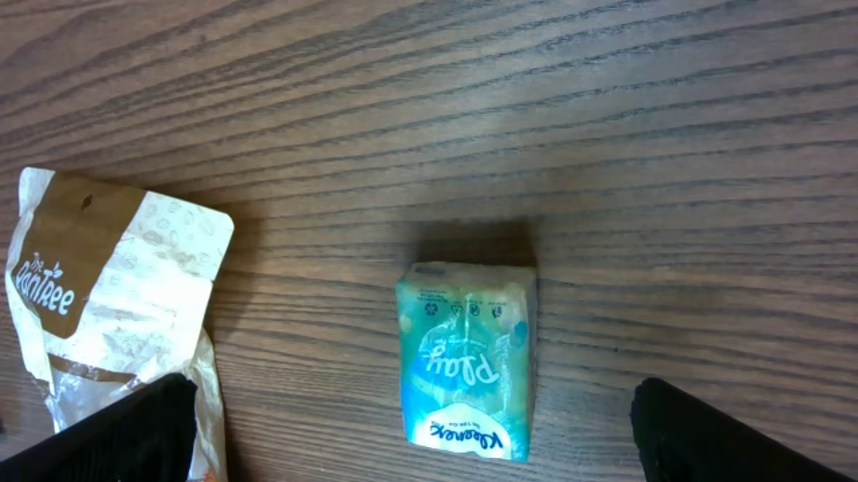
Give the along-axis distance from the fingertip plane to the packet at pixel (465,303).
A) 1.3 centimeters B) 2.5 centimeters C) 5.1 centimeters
C)
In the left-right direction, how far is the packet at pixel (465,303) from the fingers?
1.3 centimeters to the right
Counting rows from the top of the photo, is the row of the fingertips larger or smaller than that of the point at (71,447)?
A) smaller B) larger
A)
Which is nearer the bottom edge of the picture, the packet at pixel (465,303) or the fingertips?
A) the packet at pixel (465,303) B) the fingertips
B)
